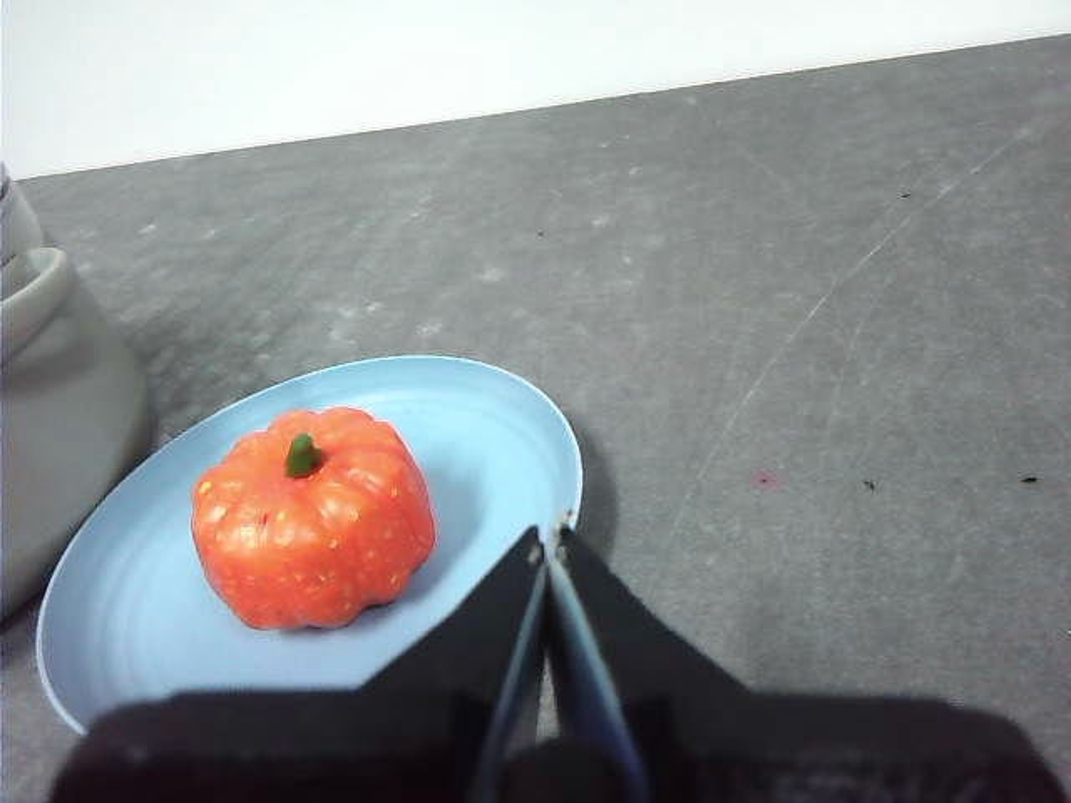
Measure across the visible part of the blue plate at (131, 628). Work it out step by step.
True size ≈ 19.9 cm
Endpoints: (62, 717), (513, 375)
Apparent size = √((513 - 62)² + (717 - 375)²) = 566 px
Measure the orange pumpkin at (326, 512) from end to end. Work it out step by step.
True size ≈ 7.5 cm
Endpoints: (206, 575), (415, 467)
Apparent size = √((415 - 206)² + (575 - 467)²) = 235 px
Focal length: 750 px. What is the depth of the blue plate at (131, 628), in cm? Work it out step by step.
Depth = focal length · true size / apparent size = 750 · 19.9 / 566 = 26.4 cm
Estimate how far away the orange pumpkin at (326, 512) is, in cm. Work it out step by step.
Depth = focal length · true size / apparent size = 750 · 7.5 / 235 = 23.9 cm
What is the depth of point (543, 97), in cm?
73.3
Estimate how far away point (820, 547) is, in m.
0.26
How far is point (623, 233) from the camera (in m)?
0.48
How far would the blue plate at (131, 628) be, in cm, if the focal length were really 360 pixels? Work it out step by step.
Depth = focal length · true size / apparent size = 360 · 19.9 / 566 = 12.7 cm
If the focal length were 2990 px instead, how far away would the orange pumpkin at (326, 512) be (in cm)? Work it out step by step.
Depth = focal length · true size / apparent size = 2990 · 7.5 / 235 = 95.4 cm
